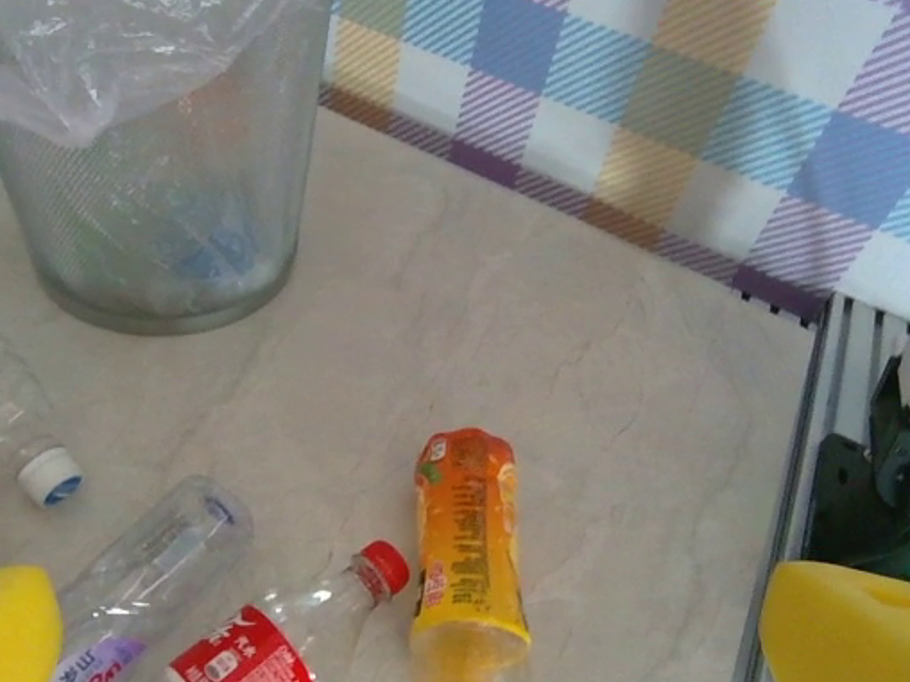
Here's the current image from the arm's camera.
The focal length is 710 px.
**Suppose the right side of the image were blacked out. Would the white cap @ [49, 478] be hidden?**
No

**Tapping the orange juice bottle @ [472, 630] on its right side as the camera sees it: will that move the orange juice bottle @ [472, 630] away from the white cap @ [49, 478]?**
No

